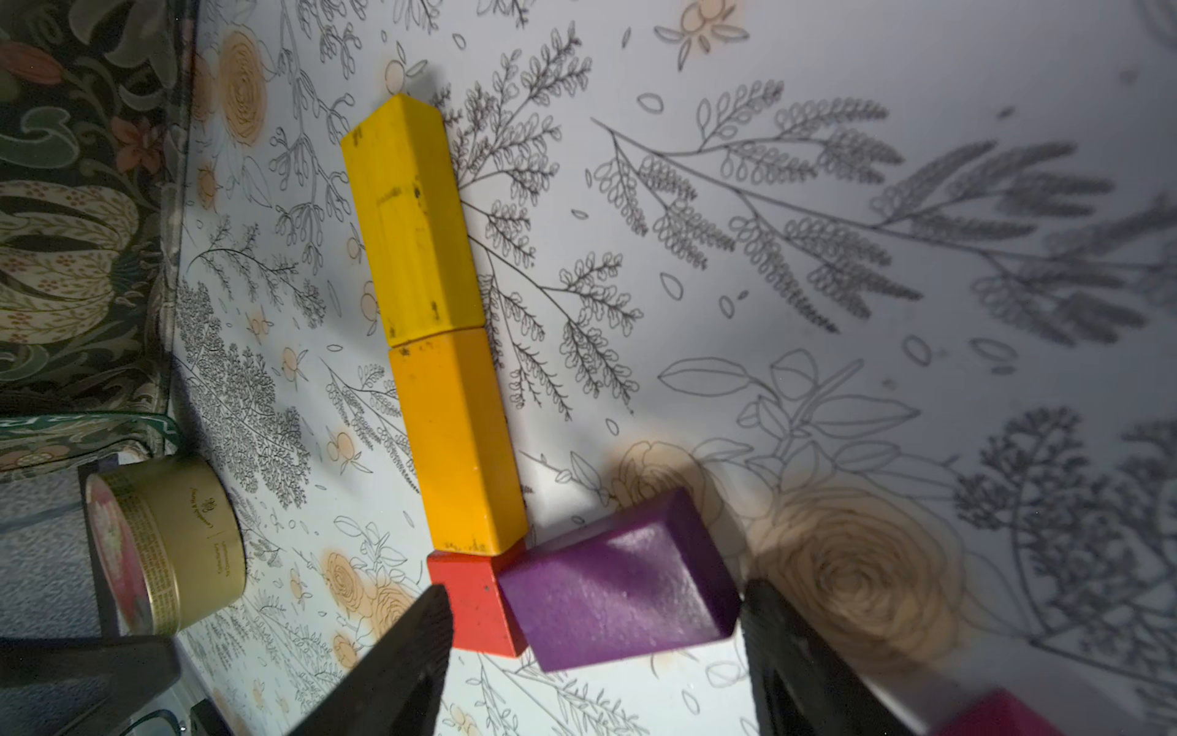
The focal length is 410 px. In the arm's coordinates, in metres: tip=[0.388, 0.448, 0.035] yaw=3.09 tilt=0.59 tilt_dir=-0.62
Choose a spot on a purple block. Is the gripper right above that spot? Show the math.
Purple block: pixel (622, 580)
Where the gripper would land: (605, 593)
Error right in the image ≈ 0.004 m
Error up in the image ≈ 0.004 m
Image right, in the arm's axes = (cos(yaw), sin(yaw)) = (cos(3.09), sin(3.09)) = (-0.999, 0.052)
Image up, in the arm's axes = (-sin(yaw), cos(yaw)) = (-0.052, -0.999)
Move = error right * image right + error up * image up = 0.004 * (-0.999, 0.052) + 0.004 * (-0.052, -0.999) = (-0.004, -0.004) m
Target = tip + move = (0.388, 0.448) + (-0.004, -0.004) = (0.384, 0.444) m
Distance to move = sqrt((-0.004)^2 + (-0.004)^2) = 0.006 m
Lined up (within 0.02 m)? 0.006 < 0.02, so yes
